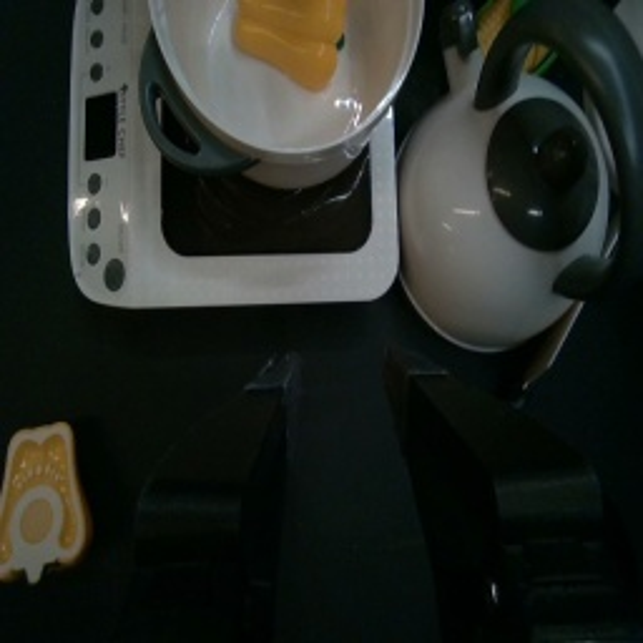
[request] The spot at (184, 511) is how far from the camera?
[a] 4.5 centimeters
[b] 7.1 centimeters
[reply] b
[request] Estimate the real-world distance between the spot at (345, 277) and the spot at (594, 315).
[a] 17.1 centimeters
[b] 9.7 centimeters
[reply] a
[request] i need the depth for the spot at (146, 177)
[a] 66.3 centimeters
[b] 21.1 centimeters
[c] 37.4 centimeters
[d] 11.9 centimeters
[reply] b
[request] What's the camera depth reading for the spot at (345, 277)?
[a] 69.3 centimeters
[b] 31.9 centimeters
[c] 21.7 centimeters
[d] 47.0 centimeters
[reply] c
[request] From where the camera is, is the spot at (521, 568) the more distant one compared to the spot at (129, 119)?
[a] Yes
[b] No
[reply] b
